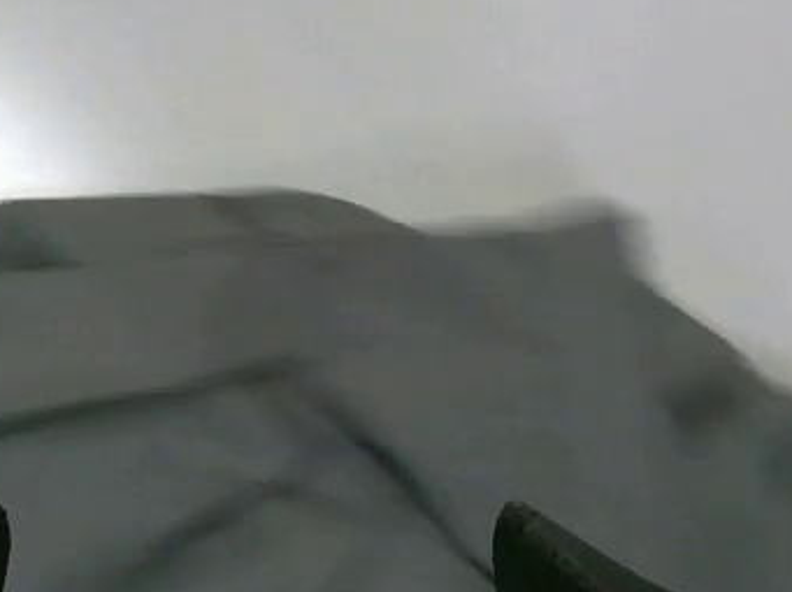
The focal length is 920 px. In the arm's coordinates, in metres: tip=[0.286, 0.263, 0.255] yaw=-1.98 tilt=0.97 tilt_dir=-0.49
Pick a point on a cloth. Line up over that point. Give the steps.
Cloth: at (254, 414)
Spot straight below the gripper: (211, 500)
Gap right in the image ≈ 0.016 m
Gap up in the image ≈ 0.035 m
Image right, in the arm's axes = (cos(yaw), sin(yaw)) = (cos(-1.98), sin(-1.98)) = (-0.398, -0.917)
Image up, in the arm's axes = (-sin(yaw), cos(yaw)) = (0.917, -0.398)
Move = gap right × image right + gap up × image up = 0.016 × (-0.398, -0.917) + 0.035 × (0.917, -0.398) = (0.026, -0.029) m
Goal = tip + move = (0.286, 0.263) + (0.026, -0.029) = (0.312, 0.234) m
Length of the move = √(0.026² + (-0.029)²) = 0.039 m
Already lined up (within 0.02 m)? 0.039 ≥ 0.02, so no
